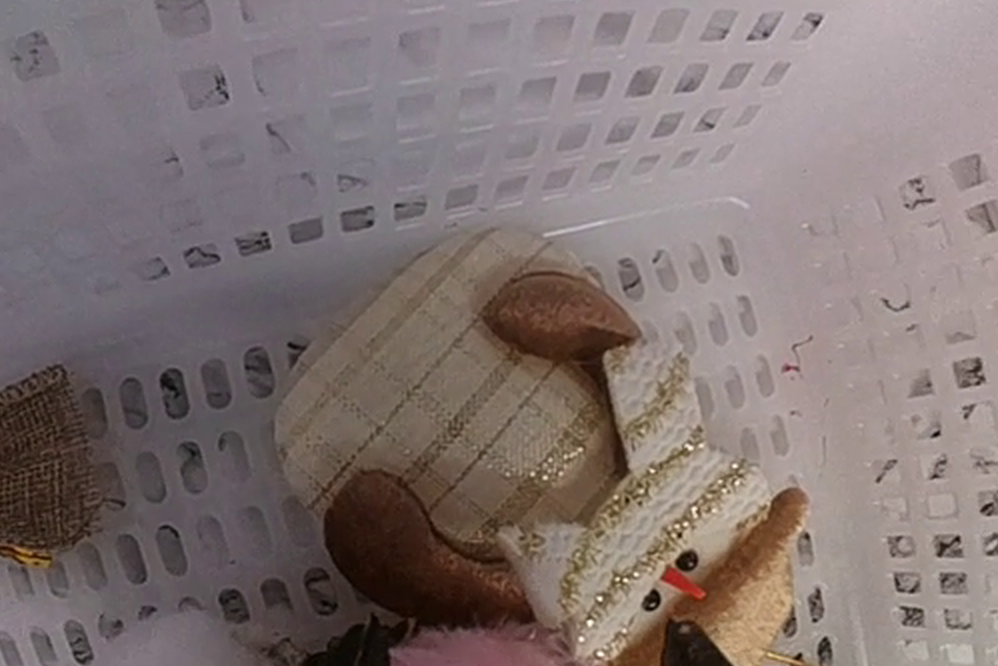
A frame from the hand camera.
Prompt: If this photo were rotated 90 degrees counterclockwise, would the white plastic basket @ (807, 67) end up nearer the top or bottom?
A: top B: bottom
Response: A

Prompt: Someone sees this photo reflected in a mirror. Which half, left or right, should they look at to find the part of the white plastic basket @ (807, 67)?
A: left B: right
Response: A

